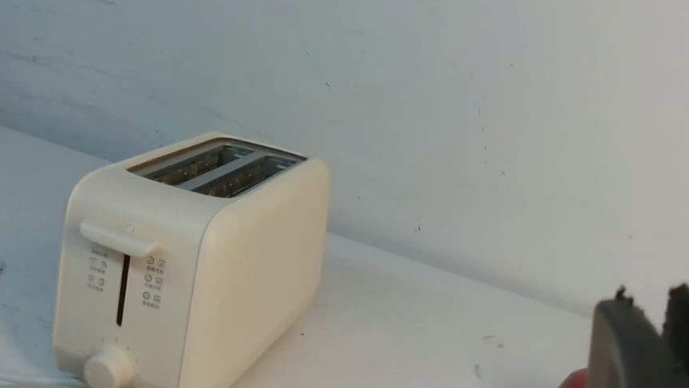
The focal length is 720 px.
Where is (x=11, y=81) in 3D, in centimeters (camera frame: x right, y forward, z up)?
(-51.5, 113.8, 17.4)

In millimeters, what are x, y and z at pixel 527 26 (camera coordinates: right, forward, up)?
(201, 786, 184)

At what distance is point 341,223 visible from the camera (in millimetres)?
949

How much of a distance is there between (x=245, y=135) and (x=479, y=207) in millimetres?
331

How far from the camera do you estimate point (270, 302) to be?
0.602m

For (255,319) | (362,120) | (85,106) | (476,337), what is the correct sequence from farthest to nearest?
1. (85,106)
2. (362,120)
3. (476,337)
4. (255,319)

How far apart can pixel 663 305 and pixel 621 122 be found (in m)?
0.210

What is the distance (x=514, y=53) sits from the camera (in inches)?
31.48

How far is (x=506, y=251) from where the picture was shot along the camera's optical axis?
2.828 feet

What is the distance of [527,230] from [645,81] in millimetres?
212

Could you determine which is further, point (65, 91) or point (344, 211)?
point (65, 91)

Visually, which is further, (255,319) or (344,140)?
(344,140)

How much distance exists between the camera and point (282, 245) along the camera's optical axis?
594 millimetres

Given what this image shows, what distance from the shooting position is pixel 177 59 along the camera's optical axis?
39.08 inches

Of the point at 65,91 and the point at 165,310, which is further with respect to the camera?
the point at 65,91

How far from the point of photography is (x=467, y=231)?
87.7 cm

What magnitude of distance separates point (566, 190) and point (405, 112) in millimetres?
210

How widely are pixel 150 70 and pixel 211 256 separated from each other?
59.8cm

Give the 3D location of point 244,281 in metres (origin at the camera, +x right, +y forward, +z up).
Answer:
(-0.074, 0.539, -0.065)

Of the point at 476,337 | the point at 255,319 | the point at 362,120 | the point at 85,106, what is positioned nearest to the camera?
the point at 255,319

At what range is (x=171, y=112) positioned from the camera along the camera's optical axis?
3.344ft

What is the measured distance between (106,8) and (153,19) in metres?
0.082

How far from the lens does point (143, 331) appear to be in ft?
1.688
